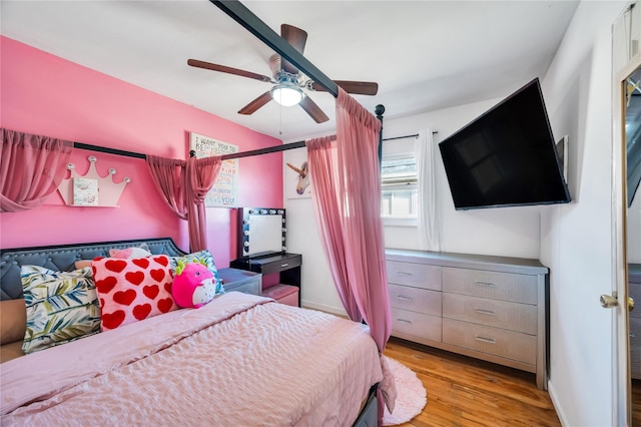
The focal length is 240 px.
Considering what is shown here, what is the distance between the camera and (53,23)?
1508 millimetres

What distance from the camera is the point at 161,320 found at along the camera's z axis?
1.52 metres

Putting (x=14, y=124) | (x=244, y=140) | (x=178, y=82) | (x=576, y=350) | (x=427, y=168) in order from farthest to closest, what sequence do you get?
(x=244, y=140)
(x=427, y=168)
(x=178, y=82)
(x=14, y=124)
(x=576, y=350)

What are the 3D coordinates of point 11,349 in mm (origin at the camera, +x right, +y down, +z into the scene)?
(-1619, 711, 1280)

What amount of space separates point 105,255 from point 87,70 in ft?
4.85

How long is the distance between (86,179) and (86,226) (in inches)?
14.4

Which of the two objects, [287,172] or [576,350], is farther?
[287,172]

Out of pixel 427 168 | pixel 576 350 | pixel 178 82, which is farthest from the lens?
pixel 427 168

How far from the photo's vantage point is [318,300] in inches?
141

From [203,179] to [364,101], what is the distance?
1.86 metres

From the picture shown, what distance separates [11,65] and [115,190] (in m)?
0.96

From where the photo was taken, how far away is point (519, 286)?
2039 mm

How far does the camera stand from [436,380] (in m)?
2.04

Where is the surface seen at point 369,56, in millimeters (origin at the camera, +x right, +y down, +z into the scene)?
(367, -1183, 1845)

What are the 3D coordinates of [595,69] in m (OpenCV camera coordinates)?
(1.31, -0.69, 1.17)

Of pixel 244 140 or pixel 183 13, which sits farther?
pixel 244 140

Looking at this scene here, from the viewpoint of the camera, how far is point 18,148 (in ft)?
5.25

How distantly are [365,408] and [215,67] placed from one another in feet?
7.04

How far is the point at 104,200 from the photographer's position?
203cm

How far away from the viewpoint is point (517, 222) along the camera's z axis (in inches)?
94.7

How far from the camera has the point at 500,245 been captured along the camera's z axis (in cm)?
250

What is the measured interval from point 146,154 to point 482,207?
3099mm

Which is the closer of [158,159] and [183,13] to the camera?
[183,13]
